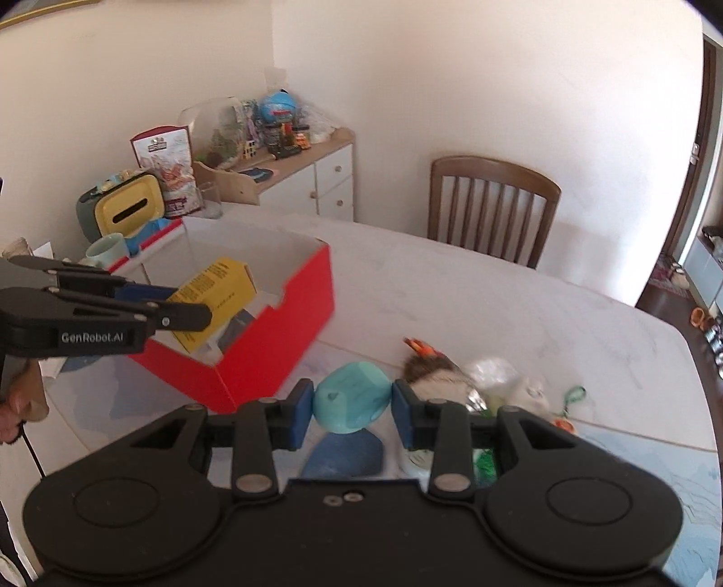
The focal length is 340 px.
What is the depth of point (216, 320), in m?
0.230
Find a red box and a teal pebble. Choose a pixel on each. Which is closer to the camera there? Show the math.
Red box: at (284, 288), depth ≈ 33.3 cm
Teal pebble: at (352, 396), depth ≈ 13.1 cm
Compare the depths: 13.1 < 33.3
Closer: teal pebble
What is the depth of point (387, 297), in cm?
48.9
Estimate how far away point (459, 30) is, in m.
0.774
